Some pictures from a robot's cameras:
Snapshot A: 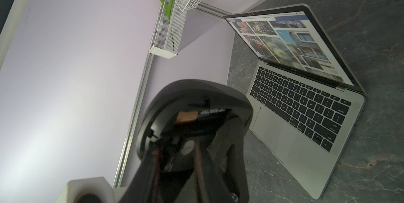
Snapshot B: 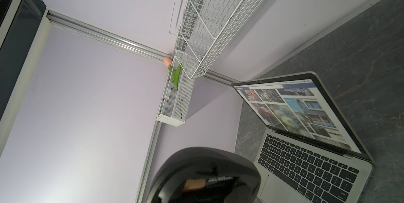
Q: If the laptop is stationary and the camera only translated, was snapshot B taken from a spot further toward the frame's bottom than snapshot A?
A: no
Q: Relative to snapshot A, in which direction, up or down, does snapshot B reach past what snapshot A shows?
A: up
